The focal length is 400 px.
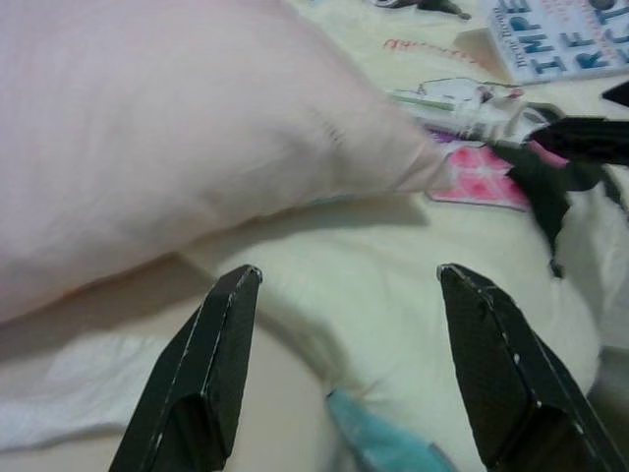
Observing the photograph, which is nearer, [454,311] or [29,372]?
[454,311]

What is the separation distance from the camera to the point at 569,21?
0.520m

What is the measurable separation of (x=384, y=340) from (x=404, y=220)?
0.287ft

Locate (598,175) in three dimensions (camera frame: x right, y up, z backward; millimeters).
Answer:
(262, 60, -375)

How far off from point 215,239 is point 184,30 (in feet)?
0.392

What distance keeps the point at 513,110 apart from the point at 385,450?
0.314 meters

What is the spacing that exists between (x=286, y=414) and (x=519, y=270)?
181 mm

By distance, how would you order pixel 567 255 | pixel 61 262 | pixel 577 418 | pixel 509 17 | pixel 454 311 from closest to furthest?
pixel 577 418 < pixel 454 311 < pixel 61 262 < pixel 567 255 < pixel 509 17

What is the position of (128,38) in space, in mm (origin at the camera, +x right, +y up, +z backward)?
(-101, 106, -210)

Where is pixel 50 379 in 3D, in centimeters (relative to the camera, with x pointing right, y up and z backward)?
(-15.1, -7.9, -22.5)

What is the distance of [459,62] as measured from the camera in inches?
19.36

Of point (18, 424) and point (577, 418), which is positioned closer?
point (577, 418)

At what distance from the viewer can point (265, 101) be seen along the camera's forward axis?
0.201 m

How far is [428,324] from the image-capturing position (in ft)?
0.759

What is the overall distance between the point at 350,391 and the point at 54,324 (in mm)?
186

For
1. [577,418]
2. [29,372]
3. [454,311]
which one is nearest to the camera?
[577,418]

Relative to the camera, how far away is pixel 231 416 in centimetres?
8.4

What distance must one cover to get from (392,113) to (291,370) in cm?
16.2

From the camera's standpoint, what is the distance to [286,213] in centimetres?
26.0

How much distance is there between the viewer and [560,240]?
0.325 meters

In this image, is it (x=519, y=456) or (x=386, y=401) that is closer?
(x=519, y=456)

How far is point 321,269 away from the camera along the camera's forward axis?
23.8 cm

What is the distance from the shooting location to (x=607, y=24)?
1.715 feet
